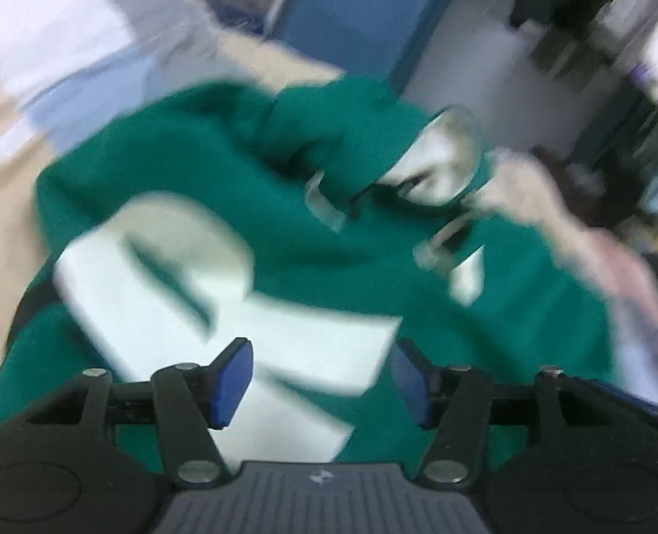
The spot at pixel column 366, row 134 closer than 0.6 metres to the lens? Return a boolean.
True
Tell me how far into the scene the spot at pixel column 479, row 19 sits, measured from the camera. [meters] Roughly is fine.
1.91 metres
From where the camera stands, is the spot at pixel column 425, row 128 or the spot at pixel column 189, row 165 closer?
The spot at pixel column 189, row 165
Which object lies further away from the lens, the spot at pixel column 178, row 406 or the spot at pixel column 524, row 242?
The spot at pixel column 524, row 242
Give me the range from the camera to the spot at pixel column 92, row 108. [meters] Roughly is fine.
0.32 metres
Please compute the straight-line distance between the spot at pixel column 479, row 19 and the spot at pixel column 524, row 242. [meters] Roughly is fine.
2.09 metres
